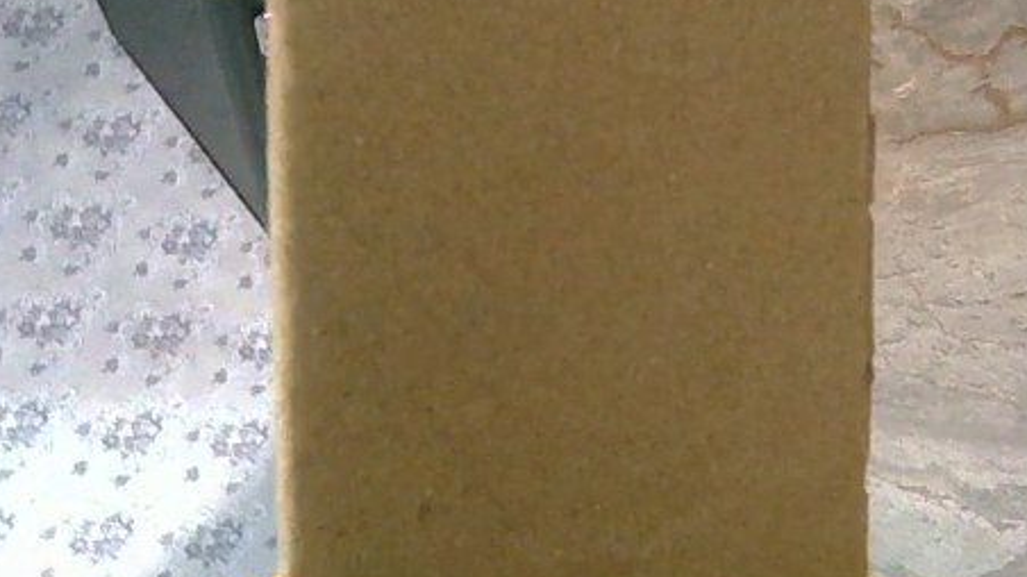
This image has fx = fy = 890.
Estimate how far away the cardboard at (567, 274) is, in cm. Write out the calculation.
Actual size: about 3.6 cm
Endpoints: (276, 274), (869, 274)
Size in the image = 869 - 276 = 593 px
Depth = focal length * actual size / size in the image = 890 * 3.6 / 593 = 5.4 cm
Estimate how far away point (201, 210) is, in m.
0.801
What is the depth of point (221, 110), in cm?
44.6
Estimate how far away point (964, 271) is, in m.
0.208
